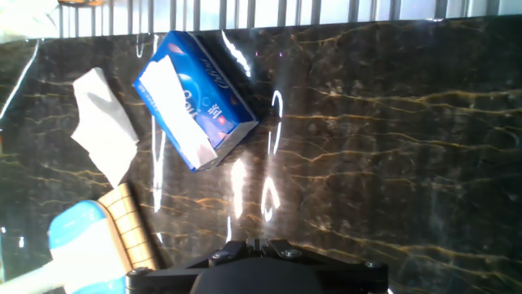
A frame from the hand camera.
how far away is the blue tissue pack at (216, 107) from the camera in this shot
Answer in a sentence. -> Seen from the camera, the blue tissue pack at (216, 107) lies at a depth of 40.2 centimeters.
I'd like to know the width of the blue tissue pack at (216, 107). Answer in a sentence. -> In reality, the blue tissue pack at (216, 107) is 9.7 centimeters wide.
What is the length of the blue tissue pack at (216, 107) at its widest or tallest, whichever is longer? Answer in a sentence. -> From one end to the other, the blue tissue pack at (216, 107) is roughly 14.4 centimeters.
